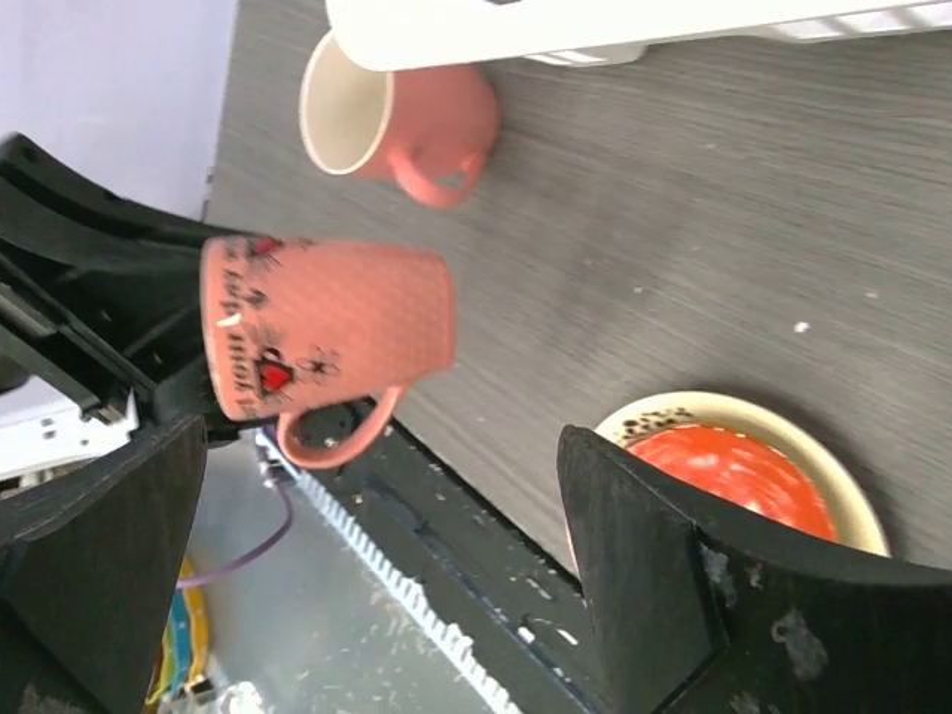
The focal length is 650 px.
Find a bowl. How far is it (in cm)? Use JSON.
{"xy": [668, 409], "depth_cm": 32.2}
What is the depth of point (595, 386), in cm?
37.0
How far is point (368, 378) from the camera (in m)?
0.236
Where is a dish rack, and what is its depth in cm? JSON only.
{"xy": [397, 33], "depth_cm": 25.6}
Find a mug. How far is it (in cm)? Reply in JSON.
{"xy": [327, 311], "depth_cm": 22.3}
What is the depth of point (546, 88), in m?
0.375
